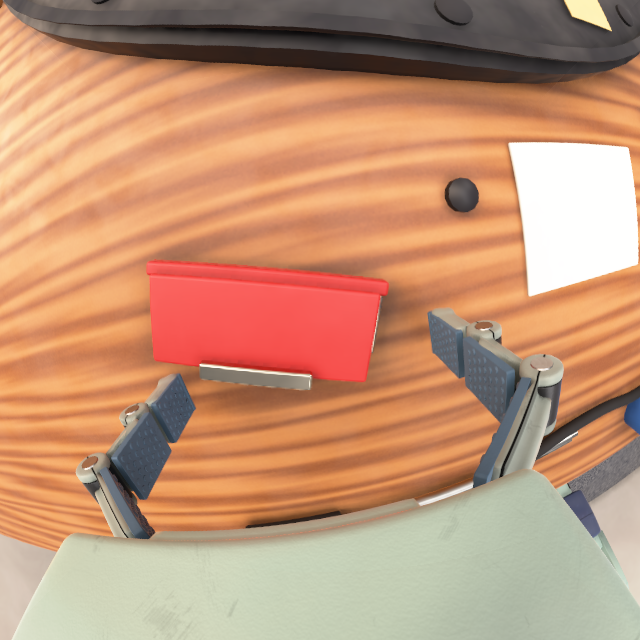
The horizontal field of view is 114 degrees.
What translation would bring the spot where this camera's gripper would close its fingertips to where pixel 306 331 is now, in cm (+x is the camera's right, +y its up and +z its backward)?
(0.1, 1.8, 0.8)

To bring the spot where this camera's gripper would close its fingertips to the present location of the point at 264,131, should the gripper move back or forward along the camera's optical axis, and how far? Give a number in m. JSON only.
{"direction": "back", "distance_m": 0.019}

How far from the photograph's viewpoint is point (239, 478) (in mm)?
217

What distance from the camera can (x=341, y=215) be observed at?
16.5cm

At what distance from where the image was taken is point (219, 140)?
0.490ft

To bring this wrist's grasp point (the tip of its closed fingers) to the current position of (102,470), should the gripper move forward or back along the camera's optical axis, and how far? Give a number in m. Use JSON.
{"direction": "back", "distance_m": 0.079}

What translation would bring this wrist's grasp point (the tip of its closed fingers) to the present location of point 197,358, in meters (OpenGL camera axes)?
(-0.058, 0.003, 0.005)

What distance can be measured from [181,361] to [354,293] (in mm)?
99

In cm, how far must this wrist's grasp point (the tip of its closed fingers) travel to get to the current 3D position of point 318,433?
6.5

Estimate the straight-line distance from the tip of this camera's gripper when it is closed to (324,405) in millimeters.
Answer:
45

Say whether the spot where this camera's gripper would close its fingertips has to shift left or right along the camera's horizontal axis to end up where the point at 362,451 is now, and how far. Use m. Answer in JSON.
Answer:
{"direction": "right", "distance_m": 0.038}

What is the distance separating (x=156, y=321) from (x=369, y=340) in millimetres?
113

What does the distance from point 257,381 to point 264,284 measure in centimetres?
5.0

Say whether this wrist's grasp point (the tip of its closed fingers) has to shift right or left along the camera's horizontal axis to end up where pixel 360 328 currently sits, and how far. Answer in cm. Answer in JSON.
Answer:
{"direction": "right", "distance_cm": 2.9}

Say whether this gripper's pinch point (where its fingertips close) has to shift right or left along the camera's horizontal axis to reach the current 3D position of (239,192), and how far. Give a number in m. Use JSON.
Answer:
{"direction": "left", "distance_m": 0.035}

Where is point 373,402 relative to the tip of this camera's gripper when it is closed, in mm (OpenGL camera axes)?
(43, -30, -32)

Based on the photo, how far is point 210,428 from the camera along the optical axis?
0.20m

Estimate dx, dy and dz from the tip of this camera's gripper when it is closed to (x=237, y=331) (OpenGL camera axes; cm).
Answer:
(-3.4, 1.8, 0.9)

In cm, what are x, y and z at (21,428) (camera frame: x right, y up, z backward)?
(-29.0, -10.5, -20.3)

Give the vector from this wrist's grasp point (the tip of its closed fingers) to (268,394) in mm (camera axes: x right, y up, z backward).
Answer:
(-24, -23, -27)
